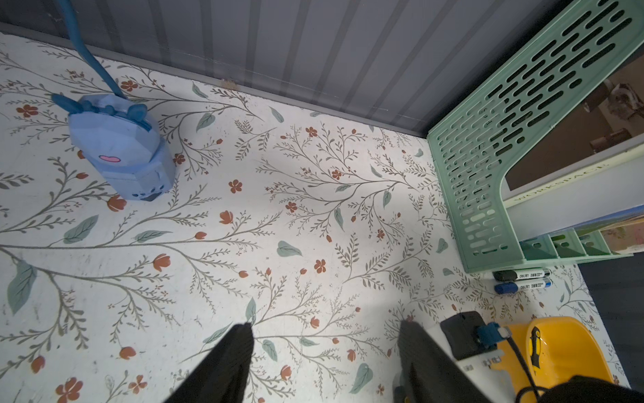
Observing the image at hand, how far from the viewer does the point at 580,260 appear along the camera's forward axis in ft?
1.184

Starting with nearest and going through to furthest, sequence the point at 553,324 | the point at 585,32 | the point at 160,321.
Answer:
the point at 160,321 < the point at 585,32 < the point at 553,324

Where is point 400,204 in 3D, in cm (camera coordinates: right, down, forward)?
(12.7, 0.5, 37.2)

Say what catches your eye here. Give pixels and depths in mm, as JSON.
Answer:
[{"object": "box", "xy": [564, 340], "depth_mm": 344}, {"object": "blue toy-like lamp", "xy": [121, 151], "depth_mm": 179}]

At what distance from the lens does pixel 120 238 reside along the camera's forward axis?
0.735ft

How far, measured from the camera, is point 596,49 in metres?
0.245

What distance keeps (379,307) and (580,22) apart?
38.3 centimetres

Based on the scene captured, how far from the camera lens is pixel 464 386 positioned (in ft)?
0.201

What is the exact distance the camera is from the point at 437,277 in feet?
1.133

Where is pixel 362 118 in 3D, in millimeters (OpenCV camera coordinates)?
(75, -141, 423)

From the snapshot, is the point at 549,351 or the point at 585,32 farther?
the point at 549,351

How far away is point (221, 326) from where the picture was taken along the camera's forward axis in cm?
22.8

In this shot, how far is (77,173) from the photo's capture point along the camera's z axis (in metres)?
0.231

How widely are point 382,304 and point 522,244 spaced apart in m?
0.253

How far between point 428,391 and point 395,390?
0.249 meters

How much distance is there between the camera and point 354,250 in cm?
31.3

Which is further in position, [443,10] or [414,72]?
[414,72]

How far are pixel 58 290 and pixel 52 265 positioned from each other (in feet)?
0.073
